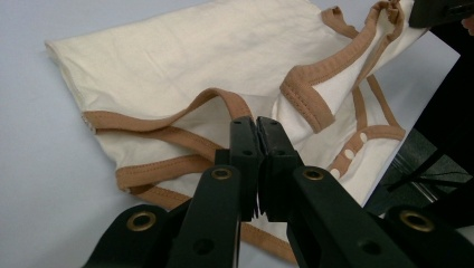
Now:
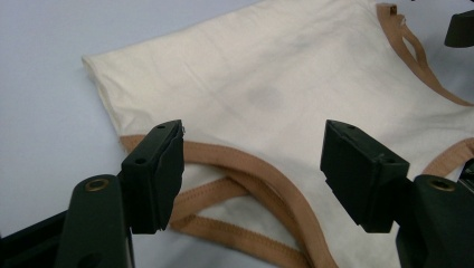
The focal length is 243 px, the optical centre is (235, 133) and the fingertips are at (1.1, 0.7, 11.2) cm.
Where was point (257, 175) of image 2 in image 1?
[209, 154]
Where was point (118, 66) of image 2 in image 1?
[80, 51]
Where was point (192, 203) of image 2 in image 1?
[151, 175]
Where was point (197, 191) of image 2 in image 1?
[157, 165]
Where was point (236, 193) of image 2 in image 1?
[191, 170]
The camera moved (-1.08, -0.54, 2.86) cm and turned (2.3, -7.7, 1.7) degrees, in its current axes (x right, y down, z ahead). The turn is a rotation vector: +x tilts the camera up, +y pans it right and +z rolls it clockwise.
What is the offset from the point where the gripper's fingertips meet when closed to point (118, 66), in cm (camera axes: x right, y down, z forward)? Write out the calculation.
Match in image 1: (80, 51)
Lens distortion: small
With the camera's turn undone = (80, 51) rotated by (-2.3, 7.7, -1.7) degrees = (122, 71)
Parallax in y = 71 − 66 = 5 px, too small to triangulate
Depth ≈ 16.7 cm
Right of the camera ≈ -8.2 cm
Down from the camera ≈ -4.6 cm
Offset = (right, down, depth) − fingertips = (-8.2, -4.6, 16.7) − (1.1, 0.7, 11.2) = (-9.3, -5.3, 5.5) cm
Between the fingers? no
